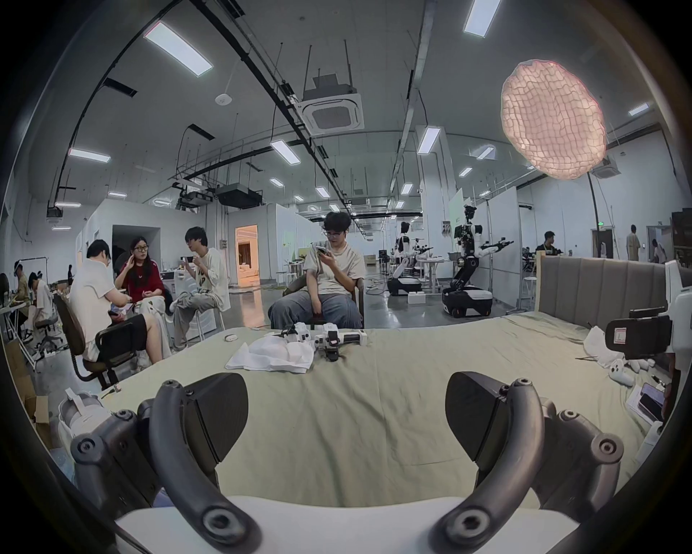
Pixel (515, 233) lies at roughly 2.18m from the camera.
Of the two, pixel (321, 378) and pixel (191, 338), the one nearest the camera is pixel (321, 378).
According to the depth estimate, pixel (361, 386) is 0.55m from the camera.
